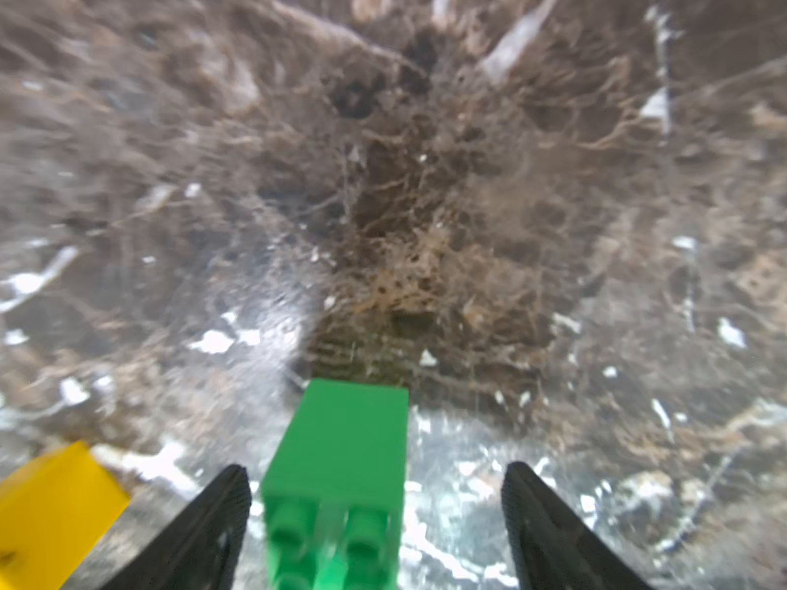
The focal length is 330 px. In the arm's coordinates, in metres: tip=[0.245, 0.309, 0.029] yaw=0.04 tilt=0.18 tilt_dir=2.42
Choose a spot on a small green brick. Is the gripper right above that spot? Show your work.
Small green brick: pixel (340, 449)
Where the gripper would land: (379, 481)
Error right in the picture ≈ -0.008 m
Error up in the picture ≈ 0.017 m
Picture right, in the arm's axes = (cos(yaw), sin(yaw)) = (cos(0.04), sin(0.04)) = (0.999, 0.040)
Picture up, in the arm's axes = (-sin(yaw), cos(yaw)) = (-0.040, 0.999)
Move = error right · picture right + error up · picture up = -0.008 · (0.999, 0.040) + 0.017 · (-0.040, 0.999) = (-0.009, 0.017) m
Goal = tip + move = (0.245, 0.309) + (-0.009, 0.017) = (0.236, 0.326) m
Length of the move = √((-0.009)² + 0.017²) = 0.019 m
Lined up (within 0.02 m)? 0.019 < 0.02, so yes
